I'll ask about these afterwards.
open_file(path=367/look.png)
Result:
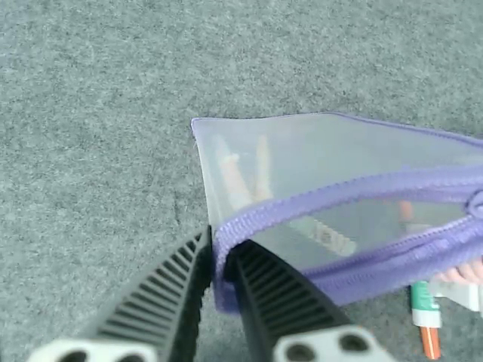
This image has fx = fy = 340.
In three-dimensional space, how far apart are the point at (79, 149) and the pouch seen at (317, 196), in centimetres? It comes to 23.8 centimeters.
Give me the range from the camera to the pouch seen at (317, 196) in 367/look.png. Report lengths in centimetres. The depth is 10.8 centimeters.
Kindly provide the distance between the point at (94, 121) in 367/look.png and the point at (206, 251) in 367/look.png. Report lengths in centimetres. Estimated: 21.6 centimeters.
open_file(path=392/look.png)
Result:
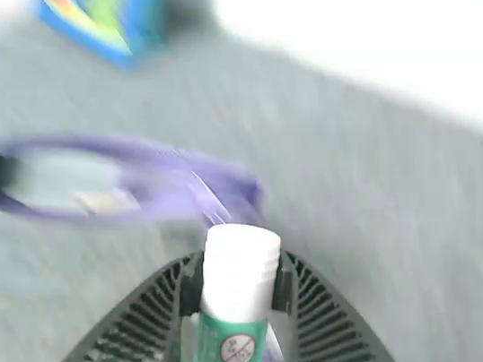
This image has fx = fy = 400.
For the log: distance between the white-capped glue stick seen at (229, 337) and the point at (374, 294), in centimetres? About 24.7 centimeters.
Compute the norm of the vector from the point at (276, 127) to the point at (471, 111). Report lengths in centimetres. Roughly 22.0 centimeters in a straight line.
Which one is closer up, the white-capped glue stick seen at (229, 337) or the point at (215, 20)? The white-capped glue stick seen at (229, 337), I think.
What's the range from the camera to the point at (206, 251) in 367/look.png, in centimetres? 11.9 centimeters or so.
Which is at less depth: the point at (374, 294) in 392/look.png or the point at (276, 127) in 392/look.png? the point at (374, 294) in 392/look.png
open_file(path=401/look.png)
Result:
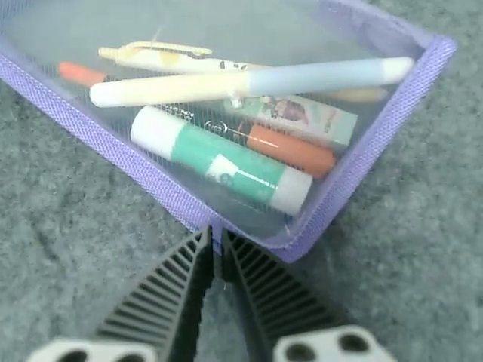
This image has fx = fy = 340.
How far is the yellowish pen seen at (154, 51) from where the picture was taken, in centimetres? 17.8 centimeters, roughly.
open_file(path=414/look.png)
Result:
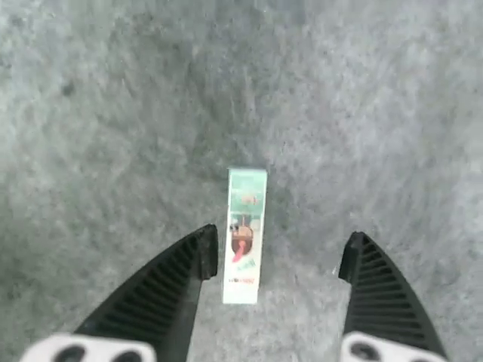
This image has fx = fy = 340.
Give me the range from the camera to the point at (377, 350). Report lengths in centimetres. The depth is 7.2 centimeters.
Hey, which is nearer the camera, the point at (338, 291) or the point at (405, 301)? The point at (405, 301) is closest.
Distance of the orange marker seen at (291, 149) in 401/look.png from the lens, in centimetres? About 15.0 centimeters from the camera.
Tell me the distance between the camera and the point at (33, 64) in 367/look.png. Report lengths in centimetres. The camera is 29.1 centimeters from the point at (33, 64) in 367/look.png.
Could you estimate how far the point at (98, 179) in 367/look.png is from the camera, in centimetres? The point at (98, 179) in 367/look.png sits about 28.1 centimeters away.
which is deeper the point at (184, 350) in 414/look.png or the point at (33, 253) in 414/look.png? The point at (33, 253) in 414/look.png is the farther one.
